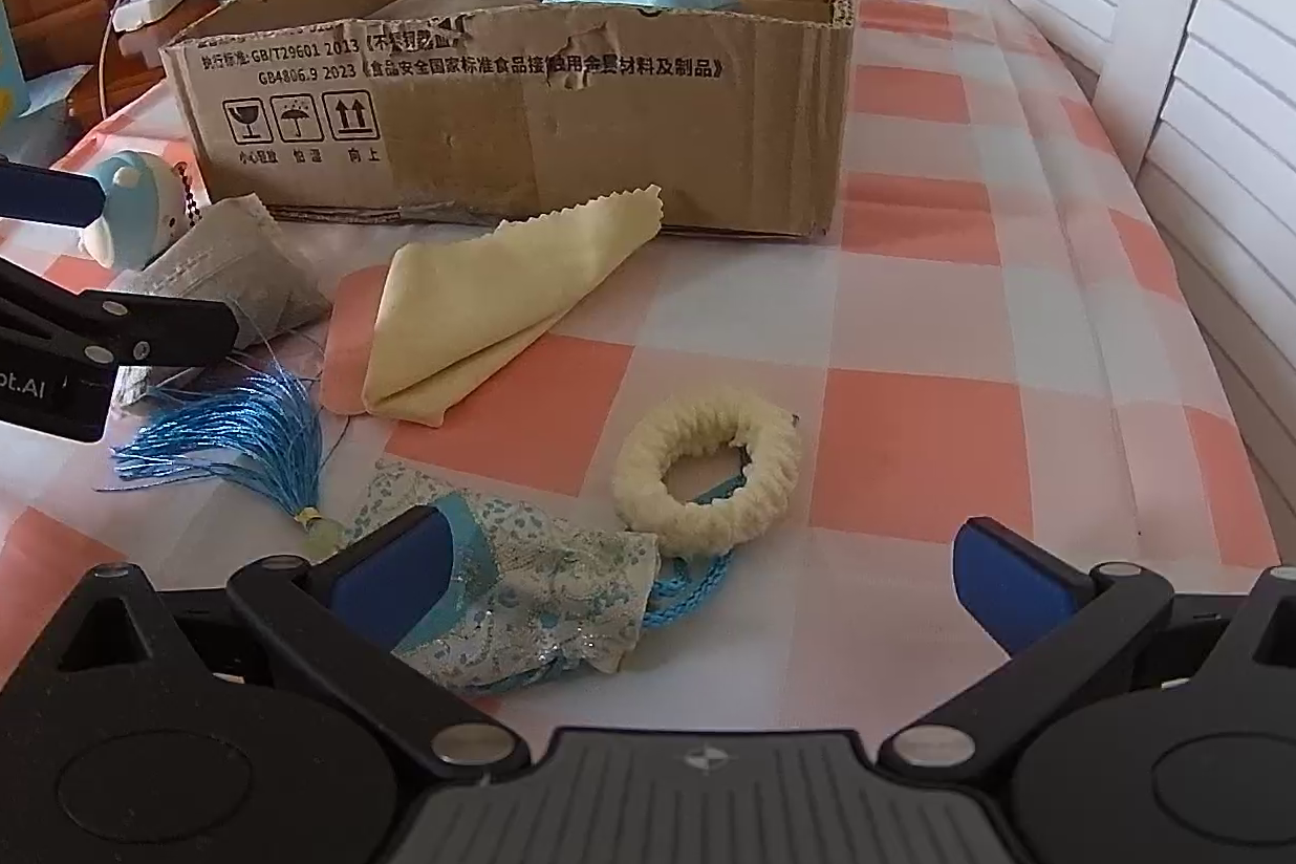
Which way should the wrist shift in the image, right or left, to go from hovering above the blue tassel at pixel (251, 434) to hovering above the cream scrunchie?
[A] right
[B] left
A

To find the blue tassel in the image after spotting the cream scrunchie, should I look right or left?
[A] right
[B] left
B

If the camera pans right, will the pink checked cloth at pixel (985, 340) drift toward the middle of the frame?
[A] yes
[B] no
A

